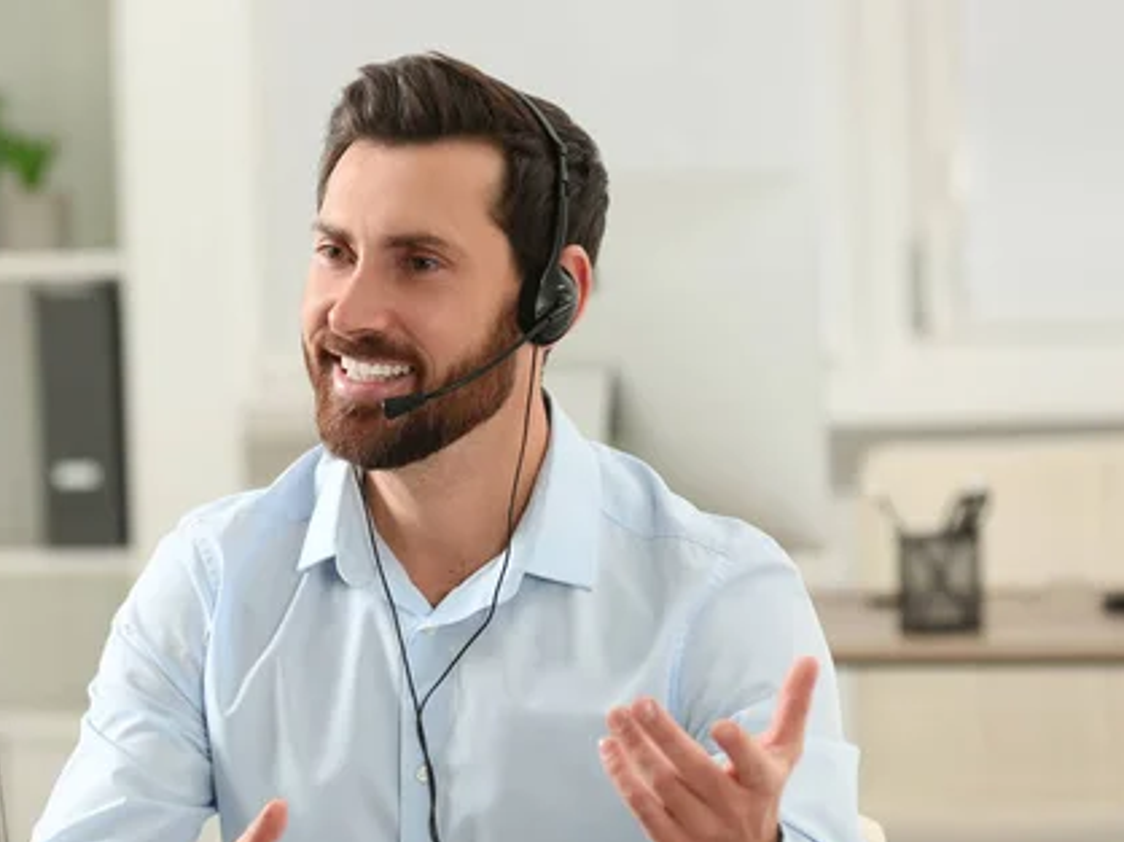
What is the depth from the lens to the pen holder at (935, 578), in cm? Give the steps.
Edges: (939, 534), (939, 634)
Real span across the view ≈ 11.9 cm
Span in pixels = 634 - 534 = 100 px
Focal length ≈ 4520 px
Depth = focal length * real span / span in pixels = 4520 * 11.9 / 100 = 537.9 cm
